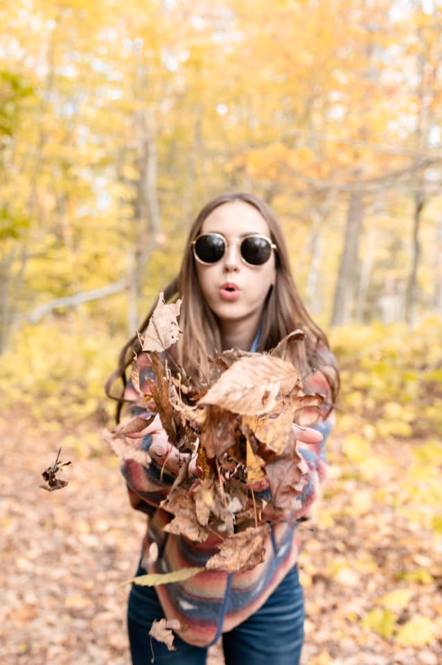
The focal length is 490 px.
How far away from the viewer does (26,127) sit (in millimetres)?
8023

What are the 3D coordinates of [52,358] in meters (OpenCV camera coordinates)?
(-2.94, 0.45, 8.62)

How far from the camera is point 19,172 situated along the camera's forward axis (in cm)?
873

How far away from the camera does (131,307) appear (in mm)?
8953

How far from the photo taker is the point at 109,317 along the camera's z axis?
43.7 ft

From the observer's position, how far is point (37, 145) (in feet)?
27.6

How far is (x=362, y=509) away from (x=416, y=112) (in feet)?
15.7

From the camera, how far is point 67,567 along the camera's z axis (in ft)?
12.1

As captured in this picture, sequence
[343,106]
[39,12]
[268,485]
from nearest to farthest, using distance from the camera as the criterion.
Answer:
1. [268,485]
2. [39,12]
3. [343,106]

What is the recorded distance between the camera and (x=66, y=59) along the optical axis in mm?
7734

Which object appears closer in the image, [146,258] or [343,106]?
[343,106]

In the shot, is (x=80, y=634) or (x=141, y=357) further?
(x=80, y=634)

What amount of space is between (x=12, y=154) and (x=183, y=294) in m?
7.98

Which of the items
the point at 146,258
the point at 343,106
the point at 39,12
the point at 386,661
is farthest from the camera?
the point at 146,258

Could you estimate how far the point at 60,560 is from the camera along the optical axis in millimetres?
3779

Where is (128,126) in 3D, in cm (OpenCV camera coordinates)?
(-180, -401, 959)

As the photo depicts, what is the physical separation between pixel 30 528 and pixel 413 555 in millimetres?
3041

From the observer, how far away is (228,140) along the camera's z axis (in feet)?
36.2

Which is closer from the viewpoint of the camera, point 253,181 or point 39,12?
point 39,12

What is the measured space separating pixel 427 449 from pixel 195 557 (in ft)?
8.38

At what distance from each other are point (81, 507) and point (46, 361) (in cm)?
425

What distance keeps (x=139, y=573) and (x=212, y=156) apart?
11400mm

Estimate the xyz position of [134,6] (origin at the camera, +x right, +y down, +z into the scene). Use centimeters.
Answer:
(-122, -456, 690)
